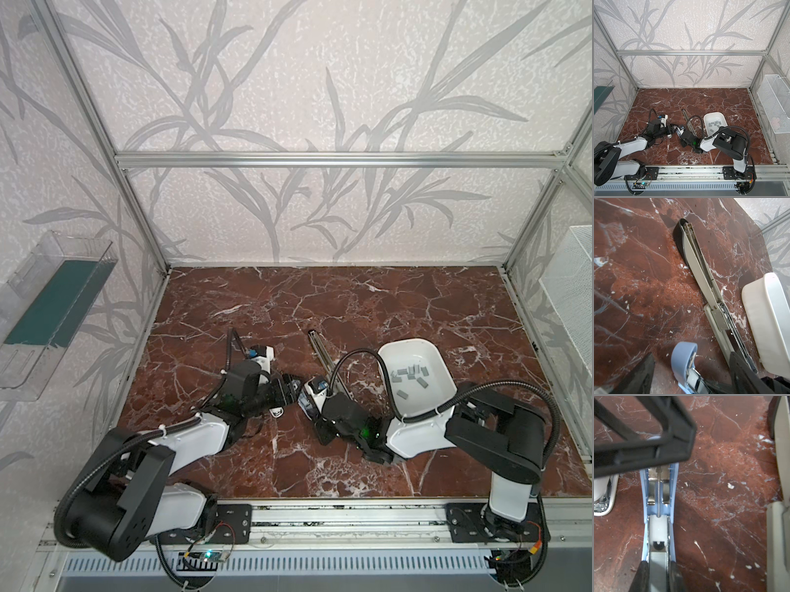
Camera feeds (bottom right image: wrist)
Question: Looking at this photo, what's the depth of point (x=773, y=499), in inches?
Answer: Approx. 5.6 in

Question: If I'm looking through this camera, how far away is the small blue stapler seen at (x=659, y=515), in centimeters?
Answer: Approx. 9.9 cm

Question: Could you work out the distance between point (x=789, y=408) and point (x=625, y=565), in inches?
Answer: Approx. 8.0 in

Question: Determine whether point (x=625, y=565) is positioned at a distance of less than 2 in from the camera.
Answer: No

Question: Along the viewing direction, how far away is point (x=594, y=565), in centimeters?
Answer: Approx. 9.6 cm

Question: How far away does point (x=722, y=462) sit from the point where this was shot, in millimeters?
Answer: Approx. 155 mm

